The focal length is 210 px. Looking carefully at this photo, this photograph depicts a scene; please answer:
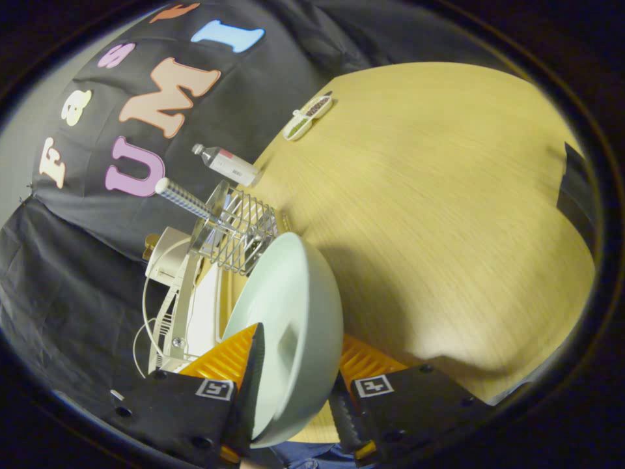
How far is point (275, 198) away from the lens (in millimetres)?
361

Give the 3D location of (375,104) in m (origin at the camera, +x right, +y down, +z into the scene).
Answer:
(0.102, -0.227, 0.257)

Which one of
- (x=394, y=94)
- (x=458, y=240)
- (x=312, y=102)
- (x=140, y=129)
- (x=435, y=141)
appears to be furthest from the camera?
(x=140, y=129)

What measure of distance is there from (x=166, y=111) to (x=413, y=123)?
82.5 centimetres

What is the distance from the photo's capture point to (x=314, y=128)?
375mm

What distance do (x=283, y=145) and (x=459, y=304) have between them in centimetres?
50.4

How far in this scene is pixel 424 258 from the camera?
0.137 meters

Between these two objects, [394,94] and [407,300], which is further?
[394,94]

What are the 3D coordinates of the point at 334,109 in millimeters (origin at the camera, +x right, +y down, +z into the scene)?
(51, -286, 354)

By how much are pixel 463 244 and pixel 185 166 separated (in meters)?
0.908

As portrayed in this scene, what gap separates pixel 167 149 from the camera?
0.633 m

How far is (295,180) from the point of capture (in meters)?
0.330

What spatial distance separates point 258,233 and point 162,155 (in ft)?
2.550

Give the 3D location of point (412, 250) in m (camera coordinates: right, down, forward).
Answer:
(0.074, 0.013, 0.146)

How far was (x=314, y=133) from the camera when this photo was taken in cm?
36.7

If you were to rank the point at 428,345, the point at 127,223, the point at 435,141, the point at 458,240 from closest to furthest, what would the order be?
1. the point at 428,345
2. the point at 458,240
3. the point at 435,141
4. the point at 127,223

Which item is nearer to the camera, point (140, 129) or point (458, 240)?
point (458, 240)

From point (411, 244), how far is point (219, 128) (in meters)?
0.789

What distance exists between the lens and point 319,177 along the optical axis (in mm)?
280

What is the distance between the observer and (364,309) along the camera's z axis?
0.150m

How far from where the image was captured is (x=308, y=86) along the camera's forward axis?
22.25 inches

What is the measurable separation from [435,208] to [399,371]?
0.131 metres

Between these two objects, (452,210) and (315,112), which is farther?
(315,112)
